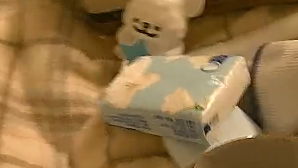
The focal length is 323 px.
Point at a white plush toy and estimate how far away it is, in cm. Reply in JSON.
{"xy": [157, 15], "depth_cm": 19.6}
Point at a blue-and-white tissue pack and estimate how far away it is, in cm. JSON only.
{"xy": [177, 94], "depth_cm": 15.6}
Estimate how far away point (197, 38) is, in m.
0.237
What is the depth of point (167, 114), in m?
0.154
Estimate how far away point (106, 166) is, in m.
0.191
